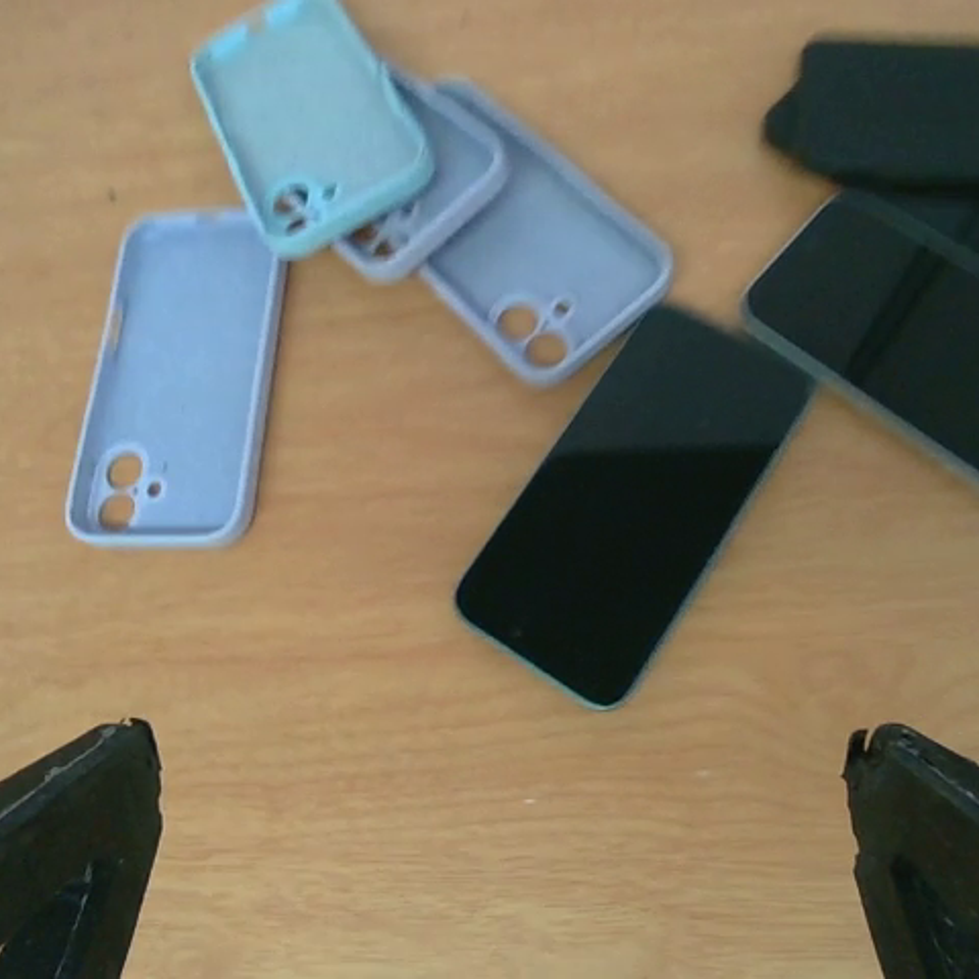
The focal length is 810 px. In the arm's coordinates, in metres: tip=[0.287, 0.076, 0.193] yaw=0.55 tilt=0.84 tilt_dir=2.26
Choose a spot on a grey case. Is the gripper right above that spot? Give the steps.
Grey case: at (553, 253)
Spot straight below the gripper: (586, 787)
Error right in the picture: about -0.006 m
Error up in the picture: about 0.203 m
Picture right, in the arm's axes = (cos(yaw), sin(yaw)) = (cos(0.55), sin(0.55)) = (0.853, 0.523)
Picture up, in the arm's axes = (-sin(yaw), cos(yaw)) = (-0.523, 0.853)
Move = error right * picture right + error up * picture up = -0.006 * (0.853, 0.523) + 0.203 * (-0.523, 0.853) = (-0.111, 0.170) m
Goal = tip + move = (0.287, 0.076) + (-0.111, 0.170) = (0.176, 0.246) m
Length of the move = sqrt((-0.111)^2 + 0.170^2) = 0.203 m
Lined up (within 0.02 m)? 0.203 >= 0.02, so no
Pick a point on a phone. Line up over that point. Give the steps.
Phone: at (912, 327)
Spot straight below the gripper: (586, 787)
Error right in the picture: about 0.124 m
Error up in the picture: about 0.157 m
Picture right, in the arm's axes = (cos(yaw), sin(yaw)) = (cos(0.55), sin(0.55)) = (0.853, 0.523)
Picture up, in the arm's axes = (-sin(yaw), cos(yaw)) = (-0.523, 0.853)
Move = error right * picture right + error up * picture up = 0.124 * (0.853, 0.523) + 0.157 * (-0.523, 0.853) = (0.024, 0.199) m
Goal = tip + move = (0.287, 0.076) + (0.024, 0.199) = (0.311, 0.275) m
Length of the move = sqrt(0.024^2 + 0.199^2) = 0.200 m
Lined up already (within 0.02 m)? 0.200 >= 0.02, so no
